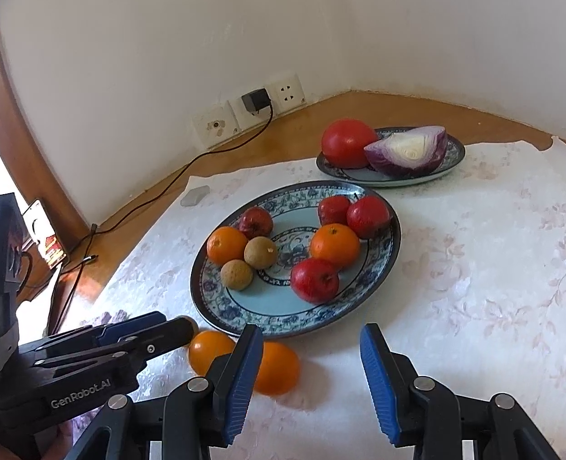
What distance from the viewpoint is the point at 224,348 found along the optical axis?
15.3 centimetres

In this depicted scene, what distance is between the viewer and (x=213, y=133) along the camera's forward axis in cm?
59.4

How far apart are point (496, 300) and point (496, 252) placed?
45 mm

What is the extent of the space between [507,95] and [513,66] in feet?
0.193

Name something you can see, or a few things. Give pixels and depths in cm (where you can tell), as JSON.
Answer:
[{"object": "red tomato", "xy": [348, 143], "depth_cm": 28.6}, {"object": "smaller blue-rimmed plate", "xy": [452, 154]}, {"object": "halved purple onion", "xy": [405, 149], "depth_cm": 22.0}]

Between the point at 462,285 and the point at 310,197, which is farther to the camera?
the point at 310,197

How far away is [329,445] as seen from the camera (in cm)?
11.1

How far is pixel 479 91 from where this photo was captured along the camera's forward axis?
36.5cm

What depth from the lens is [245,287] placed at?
214mm

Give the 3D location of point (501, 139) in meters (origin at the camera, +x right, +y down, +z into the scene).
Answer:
(0.299, -0.139, 0.290)

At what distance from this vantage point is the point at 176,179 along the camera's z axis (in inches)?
21.26

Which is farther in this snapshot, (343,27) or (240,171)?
(343,27)

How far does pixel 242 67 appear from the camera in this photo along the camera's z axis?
557mm

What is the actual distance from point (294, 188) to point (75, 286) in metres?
0.400

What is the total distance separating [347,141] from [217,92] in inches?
16.12

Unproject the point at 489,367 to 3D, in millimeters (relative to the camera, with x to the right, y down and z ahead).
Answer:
(112, 73, 108)

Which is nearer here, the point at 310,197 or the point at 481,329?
the point at 481,329

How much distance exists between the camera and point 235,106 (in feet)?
1.931
